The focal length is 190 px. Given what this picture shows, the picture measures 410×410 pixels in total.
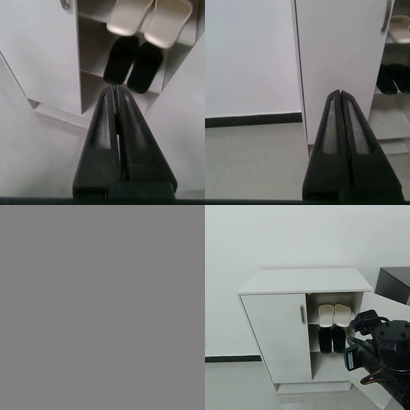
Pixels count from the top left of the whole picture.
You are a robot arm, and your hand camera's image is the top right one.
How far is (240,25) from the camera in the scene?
0.631 meters

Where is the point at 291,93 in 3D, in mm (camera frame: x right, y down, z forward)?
(-65, -40, 812)

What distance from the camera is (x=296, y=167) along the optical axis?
2.454ft

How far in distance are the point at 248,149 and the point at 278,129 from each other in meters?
0.156

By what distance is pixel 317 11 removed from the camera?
0.376m

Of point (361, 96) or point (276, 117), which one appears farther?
point (276, 117)

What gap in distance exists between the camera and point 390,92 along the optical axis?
58.2 centimetres

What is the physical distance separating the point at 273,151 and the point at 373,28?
62.2 centimetres

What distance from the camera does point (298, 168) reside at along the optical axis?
2.446ft

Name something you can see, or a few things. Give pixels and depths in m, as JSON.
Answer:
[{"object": "closed door", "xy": [337, 51], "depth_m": 0.436}]

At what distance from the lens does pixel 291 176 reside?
722mm

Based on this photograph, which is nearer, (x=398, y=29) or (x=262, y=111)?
(x=398, y=29)

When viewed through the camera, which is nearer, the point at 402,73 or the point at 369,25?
the point at 369,25

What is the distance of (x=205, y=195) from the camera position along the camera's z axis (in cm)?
69.8

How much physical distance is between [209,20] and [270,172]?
0.569m

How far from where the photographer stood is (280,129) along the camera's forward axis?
893 mm

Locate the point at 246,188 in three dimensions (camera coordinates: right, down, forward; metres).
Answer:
(-0.221, 0.317, 0.704)

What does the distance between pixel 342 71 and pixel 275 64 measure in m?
0.330
